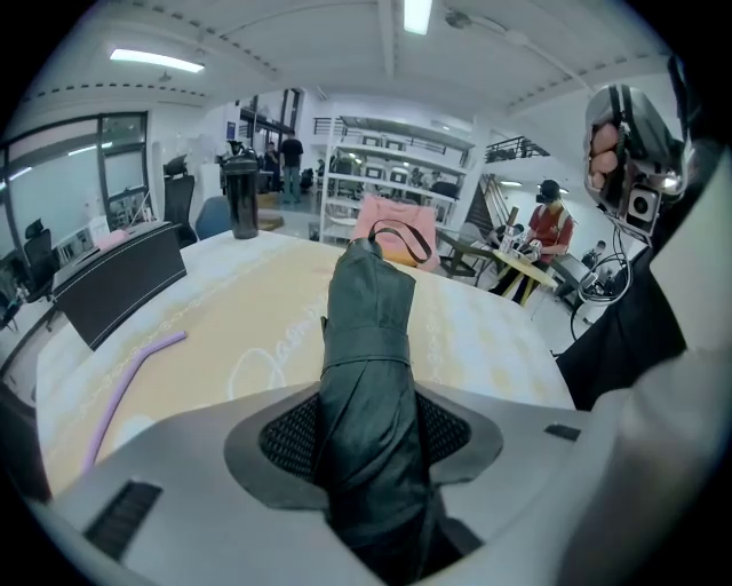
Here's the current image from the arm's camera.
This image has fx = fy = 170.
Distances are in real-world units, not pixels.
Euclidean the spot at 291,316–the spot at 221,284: 14.2 centimetres.
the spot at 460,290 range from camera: 34.3 centimetres.
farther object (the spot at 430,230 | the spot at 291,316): The spot at 430,230.
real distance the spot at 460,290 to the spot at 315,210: 396.6 centimetres.
